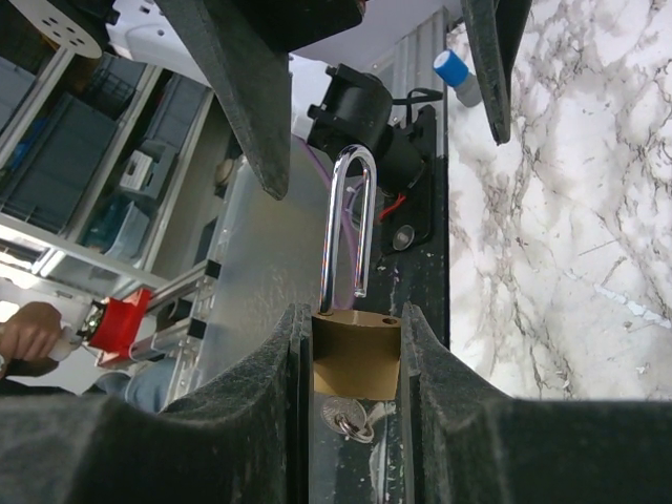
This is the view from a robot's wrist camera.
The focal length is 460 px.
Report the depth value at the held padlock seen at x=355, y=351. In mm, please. About 135 millimeters.
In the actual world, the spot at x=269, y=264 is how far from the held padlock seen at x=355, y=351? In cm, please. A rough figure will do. Roughly 60 centimeters.
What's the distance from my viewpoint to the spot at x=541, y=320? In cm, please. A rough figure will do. The spot at x=541, y=320 sits about 34 centimeters away.
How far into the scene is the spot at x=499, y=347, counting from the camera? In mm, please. It's roughly 355 millimeters from the lens.
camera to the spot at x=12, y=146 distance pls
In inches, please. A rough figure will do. That's 72 inches.
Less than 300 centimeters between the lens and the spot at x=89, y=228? Yes.
